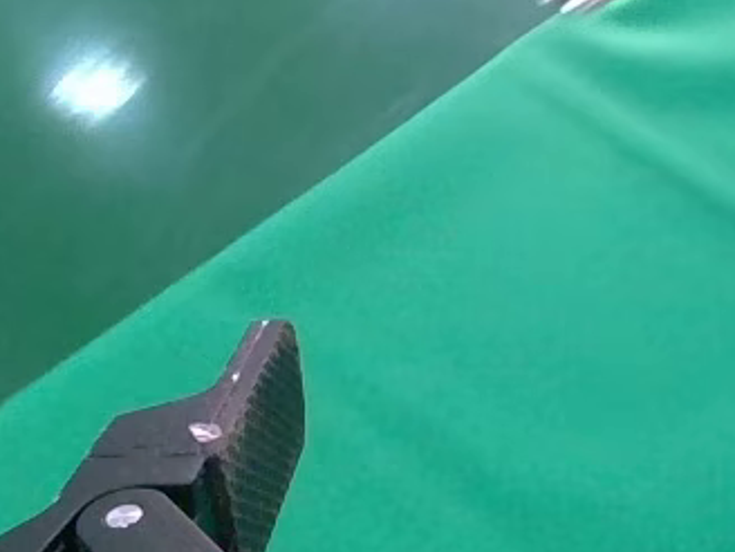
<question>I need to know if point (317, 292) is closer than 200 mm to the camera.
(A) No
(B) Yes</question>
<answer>(A) No</answer>
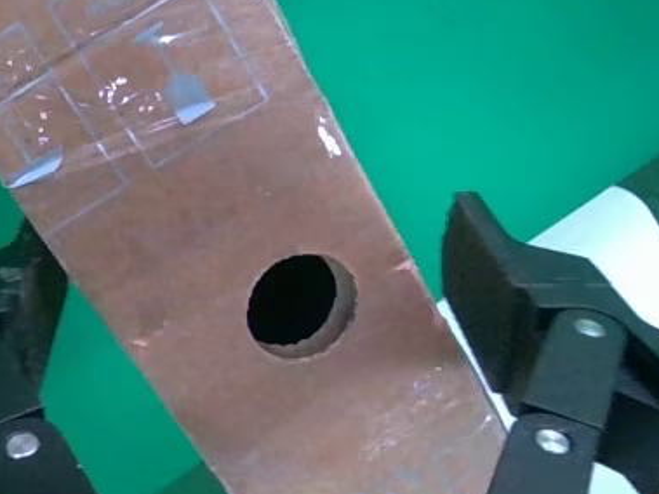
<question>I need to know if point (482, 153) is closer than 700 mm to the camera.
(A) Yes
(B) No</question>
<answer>(A) Yes</answer>
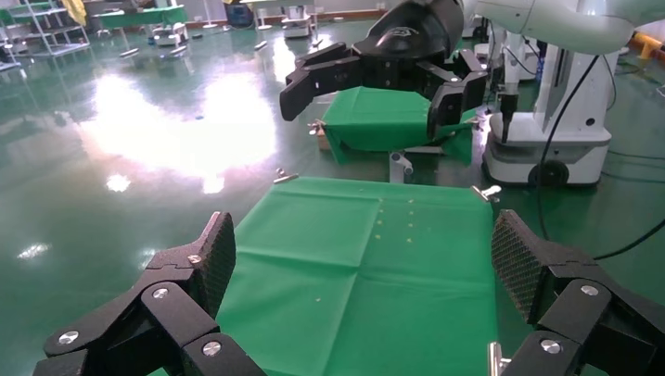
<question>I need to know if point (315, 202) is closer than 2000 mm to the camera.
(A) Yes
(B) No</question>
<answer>(A) Yes</answer>
